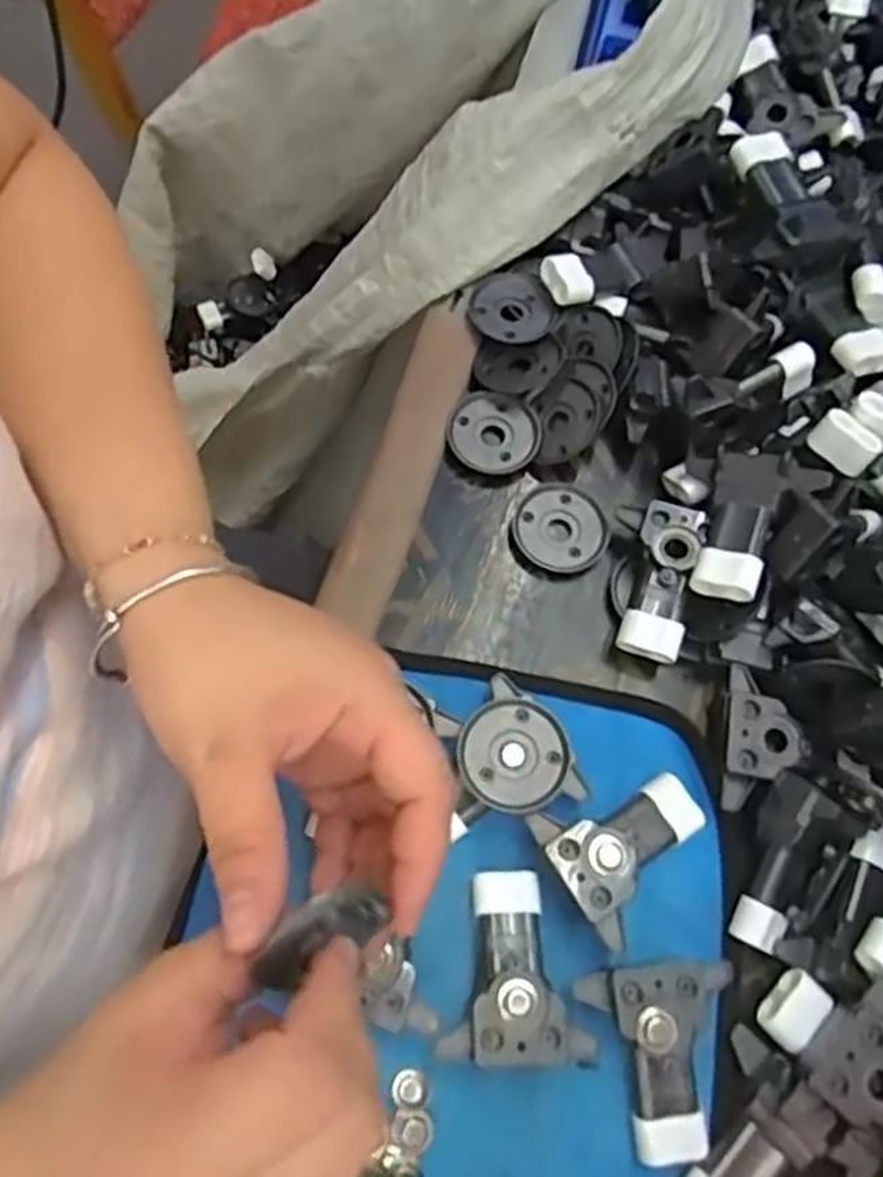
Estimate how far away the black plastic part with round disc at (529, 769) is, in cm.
35.5
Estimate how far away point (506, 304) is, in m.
0.425
